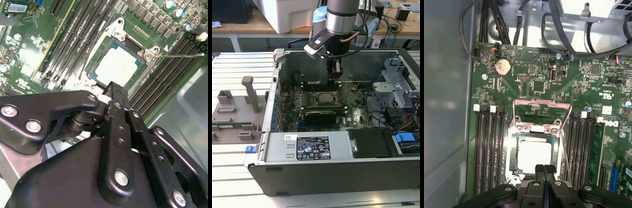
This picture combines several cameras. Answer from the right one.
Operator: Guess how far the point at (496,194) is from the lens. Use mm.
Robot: Relative to the camera, the point at (496,194) sits at a depth of 97 millimeters.
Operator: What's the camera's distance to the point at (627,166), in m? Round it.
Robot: The distance from the camera to the point at (627,166) is 0.21 meters.
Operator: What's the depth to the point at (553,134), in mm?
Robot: The z-distance from the camera to the point at (553,134) is 232 millimeters.
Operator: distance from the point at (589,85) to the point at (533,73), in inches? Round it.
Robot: From the point at (589,85) to the point at (533,73) it is 3 inches.
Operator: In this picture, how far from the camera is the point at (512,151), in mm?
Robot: The distance between the lens and the point at (512,151) is 236 millimeters.
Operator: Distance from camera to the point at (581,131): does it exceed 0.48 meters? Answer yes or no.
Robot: no
